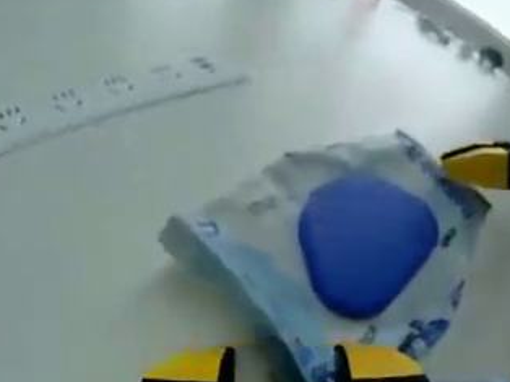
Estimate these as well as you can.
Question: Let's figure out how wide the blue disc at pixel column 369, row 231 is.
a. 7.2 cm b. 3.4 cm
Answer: a

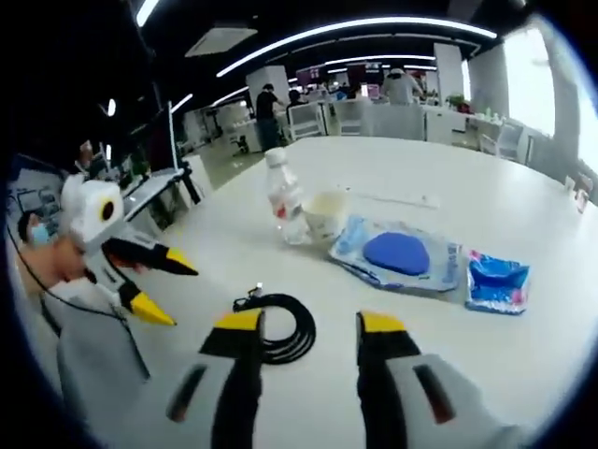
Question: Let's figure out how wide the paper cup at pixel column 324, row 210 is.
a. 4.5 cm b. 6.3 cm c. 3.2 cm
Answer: b

